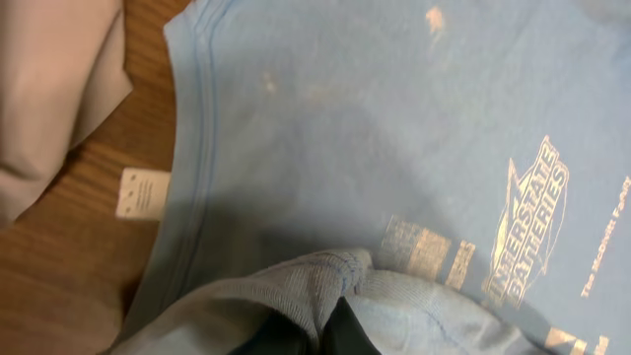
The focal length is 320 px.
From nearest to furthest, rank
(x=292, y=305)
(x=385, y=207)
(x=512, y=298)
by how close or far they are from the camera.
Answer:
(x=292, y=305) → (x=385, y=207) → (x=512, y=298)

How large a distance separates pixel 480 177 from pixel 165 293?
21.2cm

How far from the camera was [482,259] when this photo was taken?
0.743 feet

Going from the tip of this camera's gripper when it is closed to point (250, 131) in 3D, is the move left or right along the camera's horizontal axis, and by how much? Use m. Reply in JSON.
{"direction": "left", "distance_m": 0.037}

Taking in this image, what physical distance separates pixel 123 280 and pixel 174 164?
0.07 m

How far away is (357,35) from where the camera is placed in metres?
0.19

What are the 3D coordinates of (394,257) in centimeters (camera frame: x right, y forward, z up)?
(5.1, 21.1, -5.2)

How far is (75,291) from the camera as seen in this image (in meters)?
0.17

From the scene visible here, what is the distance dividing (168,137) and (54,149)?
0.05m

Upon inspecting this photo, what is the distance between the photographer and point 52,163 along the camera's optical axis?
139mm

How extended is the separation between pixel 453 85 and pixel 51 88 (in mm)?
217

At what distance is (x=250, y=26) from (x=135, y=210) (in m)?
0.12

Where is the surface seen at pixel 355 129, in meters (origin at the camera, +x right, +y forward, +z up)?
(0.024, 0.197, 0.030)

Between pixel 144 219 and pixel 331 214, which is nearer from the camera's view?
pixel 144 219

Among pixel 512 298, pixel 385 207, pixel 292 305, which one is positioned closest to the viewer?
pixel 292 305

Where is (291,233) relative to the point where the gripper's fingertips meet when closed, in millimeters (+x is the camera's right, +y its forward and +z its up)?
(-14, 98, 1)

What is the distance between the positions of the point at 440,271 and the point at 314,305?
17.3 cm

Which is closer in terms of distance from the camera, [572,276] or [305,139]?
[305,139]

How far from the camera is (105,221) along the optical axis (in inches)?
6.66

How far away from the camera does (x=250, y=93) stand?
18.1 cm

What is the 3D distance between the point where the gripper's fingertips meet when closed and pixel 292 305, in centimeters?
2.4

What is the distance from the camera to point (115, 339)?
0.17m

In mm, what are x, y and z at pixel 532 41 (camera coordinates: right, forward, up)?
(152, 222, 96)

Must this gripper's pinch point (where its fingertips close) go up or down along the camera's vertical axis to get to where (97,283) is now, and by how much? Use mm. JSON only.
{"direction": "down", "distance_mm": 23}

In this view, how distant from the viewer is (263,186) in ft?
0.61

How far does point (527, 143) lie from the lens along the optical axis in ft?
0.75

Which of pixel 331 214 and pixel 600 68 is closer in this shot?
pixel 331 214
